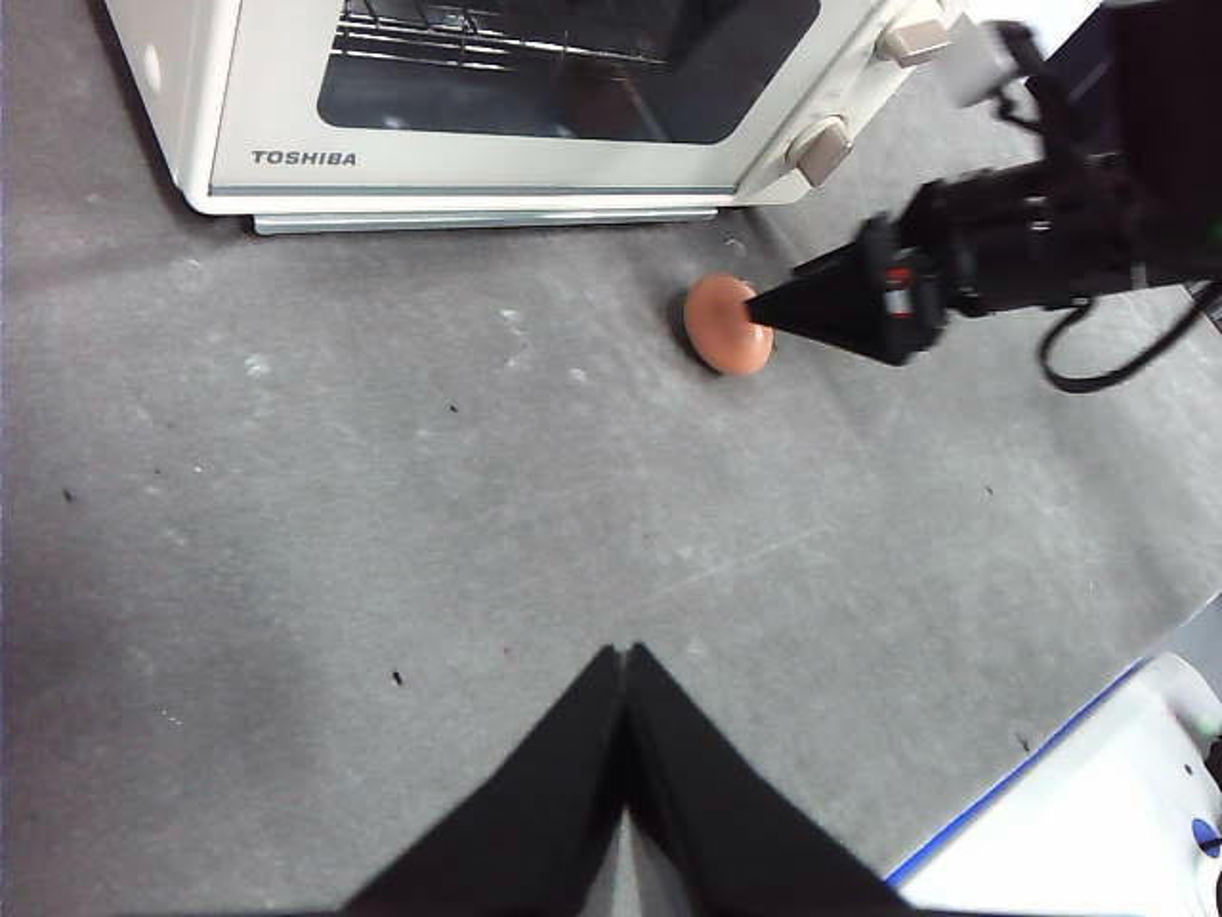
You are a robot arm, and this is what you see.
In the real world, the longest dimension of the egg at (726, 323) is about 59 mm.
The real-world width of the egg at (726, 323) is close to 34 mm.
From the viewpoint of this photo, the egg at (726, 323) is 459 mm away.
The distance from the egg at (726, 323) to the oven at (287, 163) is 225 mm.
